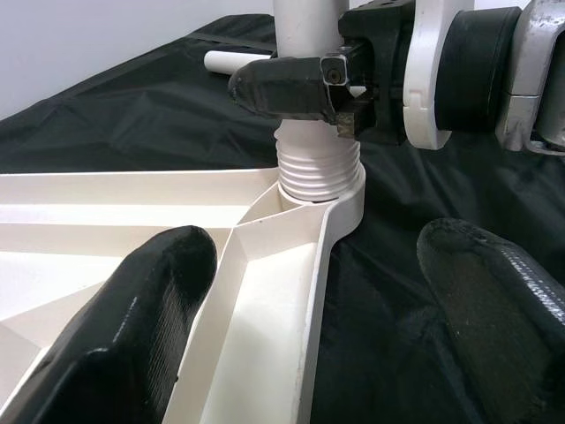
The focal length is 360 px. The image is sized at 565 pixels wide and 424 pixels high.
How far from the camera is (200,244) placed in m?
0.09

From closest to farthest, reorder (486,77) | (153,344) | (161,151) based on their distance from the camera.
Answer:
(153,344) < (486,77) < (161,151)

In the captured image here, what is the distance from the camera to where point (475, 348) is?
0.08 metres

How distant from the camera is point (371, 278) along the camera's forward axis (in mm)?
207

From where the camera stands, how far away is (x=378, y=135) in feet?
0.53

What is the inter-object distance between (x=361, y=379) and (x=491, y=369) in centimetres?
10.8

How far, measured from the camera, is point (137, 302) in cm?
6.2

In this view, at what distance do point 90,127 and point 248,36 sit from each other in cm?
30.1

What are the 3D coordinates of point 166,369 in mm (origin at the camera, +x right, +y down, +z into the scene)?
(-23, 31, 70)

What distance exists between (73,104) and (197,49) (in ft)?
0.69

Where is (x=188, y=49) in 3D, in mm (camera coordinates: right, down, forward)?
(-145, -244, 554)

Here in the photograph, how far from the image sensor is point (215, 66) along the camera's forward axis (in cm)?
45.8

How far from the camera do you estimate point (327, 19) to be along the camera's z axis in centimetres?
15.8

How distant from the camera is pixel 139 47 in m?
0.51

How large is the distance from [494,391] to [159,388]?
64mm

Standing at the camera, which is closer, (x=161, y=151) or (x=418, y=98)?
(x=418, y=98)

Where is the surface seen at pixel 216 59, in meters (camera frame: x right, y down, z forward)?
(-0.084, -0.189, 0.457)

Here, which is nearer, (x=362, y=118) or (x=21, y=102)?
(x=362, y=118)

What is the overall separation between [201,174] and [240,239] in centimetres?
6.7

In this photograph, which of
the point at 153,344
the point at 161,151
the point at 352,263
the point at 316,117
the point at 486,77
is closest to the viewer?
the point at 153,344

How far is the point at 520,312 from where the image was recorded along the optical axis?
0.06m

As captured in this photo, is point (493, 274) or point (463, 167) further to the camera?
point (463, 167)

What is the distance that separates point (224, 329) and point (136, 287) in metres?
0.13
